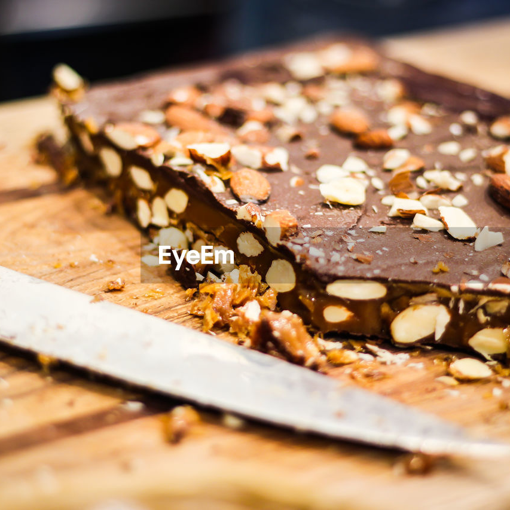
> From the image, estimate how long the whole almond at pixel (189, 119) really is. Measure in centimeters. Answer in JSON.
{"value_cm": 2.1}
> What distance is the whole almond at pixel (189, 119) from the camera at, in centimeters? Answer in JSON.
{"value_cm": 32.6}
